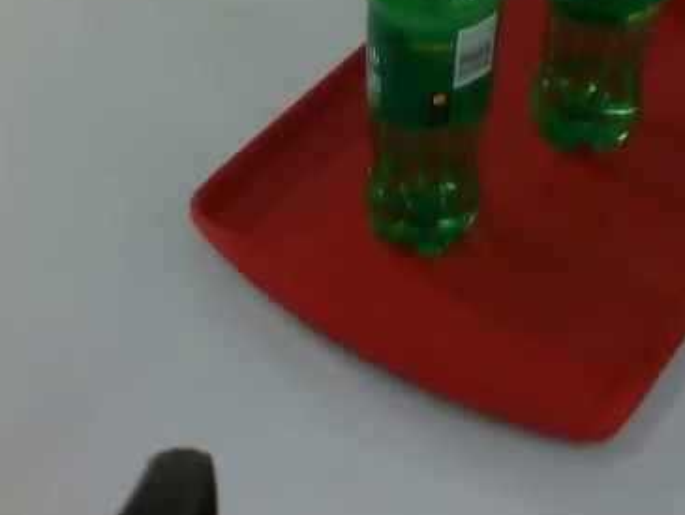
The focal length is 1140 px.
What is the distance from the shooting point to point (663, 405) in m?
0.55

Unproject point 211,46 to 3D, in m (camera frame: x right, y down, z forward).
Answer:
(-0.085, -0.138, 0.738)

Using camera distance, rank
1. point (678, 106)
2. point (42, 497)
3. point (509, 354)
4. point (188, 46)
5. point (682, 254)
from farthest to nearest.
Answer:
point (188, 46) → point (678, 106) → point (682, 254) → point (509, 354) → point (42, 497)

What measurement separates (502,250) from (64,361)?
234 millimetres

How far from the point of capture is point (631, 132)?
2.195 feet

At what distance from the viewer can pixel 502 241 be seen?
24.25 inches

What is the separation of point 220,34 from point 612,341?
1.088 ft

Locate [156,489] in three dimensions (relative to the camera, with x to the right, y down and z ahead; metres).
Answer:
(-0.017, 0.021, 0.104)

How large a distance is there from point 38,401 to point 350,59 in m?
0.29

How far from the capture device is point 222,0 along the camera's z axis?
770mm

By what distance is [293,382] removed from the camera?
560 millimetres

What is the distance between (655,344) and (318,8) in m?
0.33

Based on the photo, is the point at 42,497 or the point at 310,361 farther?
the point at 310,361

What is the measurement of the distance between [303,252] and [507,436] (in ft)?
0.49

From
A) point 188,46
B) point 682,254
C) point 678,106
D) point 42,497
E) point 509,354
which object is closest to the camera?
point 42,497

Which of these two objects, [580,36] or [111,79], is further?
[111,79]

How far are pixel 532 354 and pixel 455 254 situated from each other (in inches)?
2.87

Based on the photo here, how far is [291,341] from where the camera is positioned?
0.58 m

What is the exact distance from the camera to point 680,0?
0.74m

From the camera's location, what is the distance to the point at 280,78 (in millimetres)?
715

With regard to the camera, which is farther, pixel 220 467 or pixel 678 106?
pixel 678 106

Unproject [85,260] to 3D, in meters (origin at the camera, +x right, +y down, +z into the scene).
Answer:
(-0.140, 0.002, 0.614)

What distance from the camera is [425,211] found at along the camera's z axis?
59.3cm
